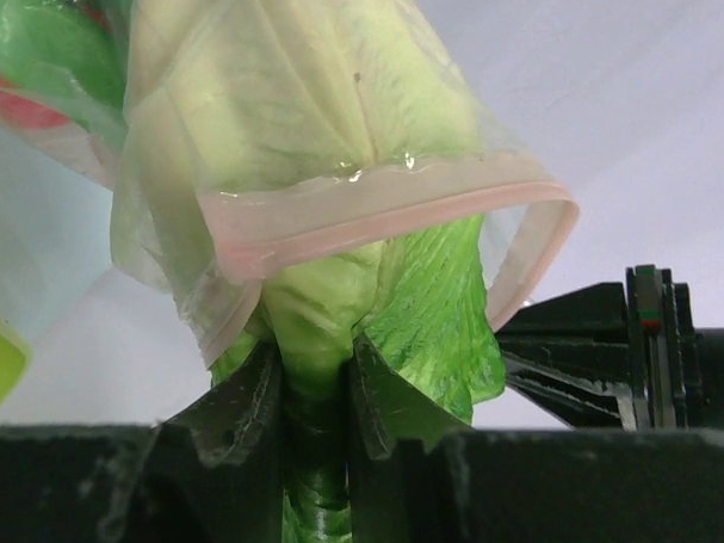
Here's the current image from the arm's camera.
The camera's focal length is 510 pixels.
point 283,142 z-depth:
0.12 metres
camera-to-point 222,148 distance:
0.12 metres
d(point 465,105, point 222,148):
0.06 metres
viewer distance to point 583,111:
0.64 metres
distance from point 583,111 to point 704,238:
0.22 metres
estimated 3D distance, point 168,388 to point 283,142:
0.65 metres
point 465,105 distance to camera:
0.14 metres
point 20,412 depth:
0.61 metres
